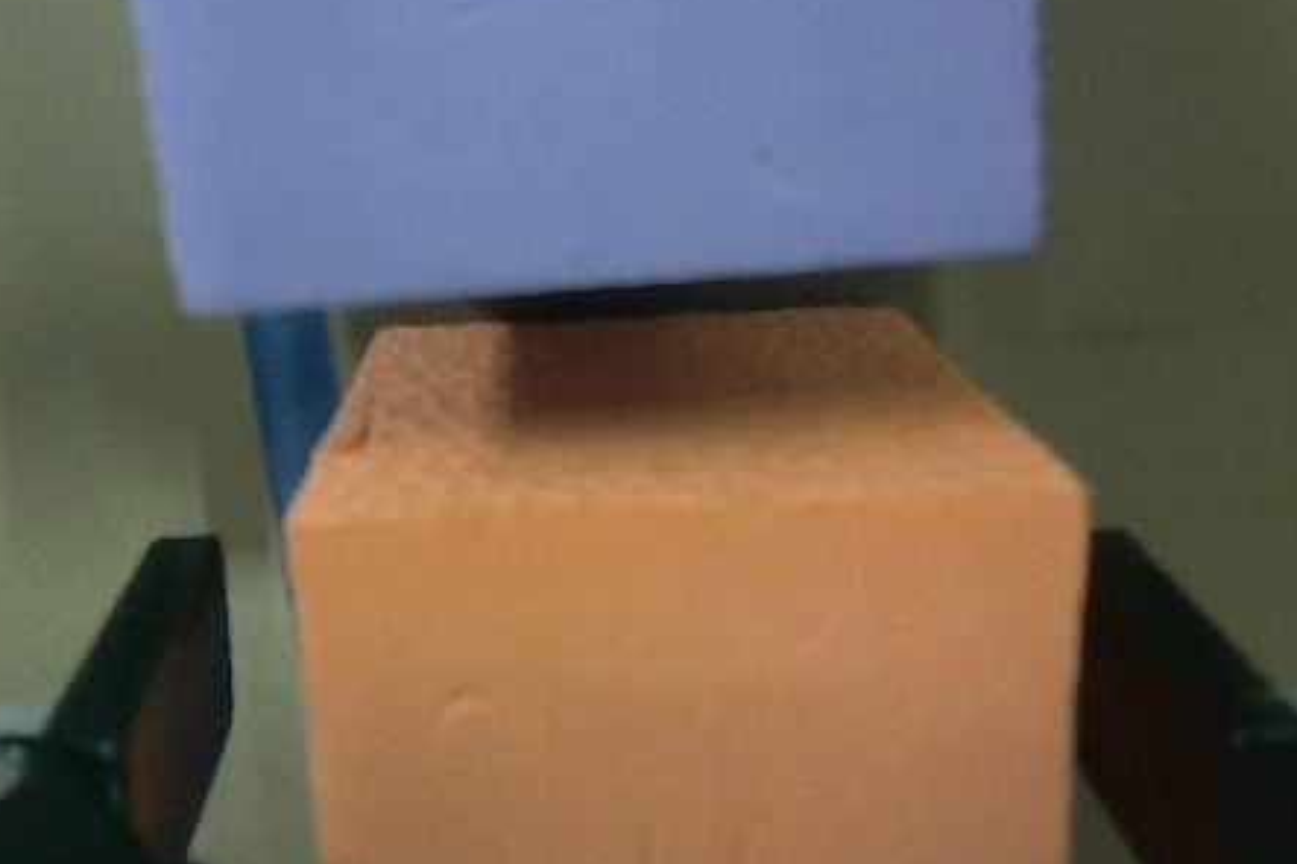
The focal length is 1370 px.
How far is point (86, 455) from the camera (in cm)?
16.2
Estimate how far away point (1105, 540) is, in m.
0.139
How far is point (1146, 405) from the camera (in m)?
0.158
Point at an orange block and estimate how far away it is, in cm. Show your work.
Position in the image: (695, 604)
Endpoints: (300, 625), (1075, 625)
Size in pixels = 1075 - 300 = 775 px
True size ≈ 5.7 cm
Depth = focal length × true size / size in pixels = 1370 × 5.7 / 775 = 10.1 cm
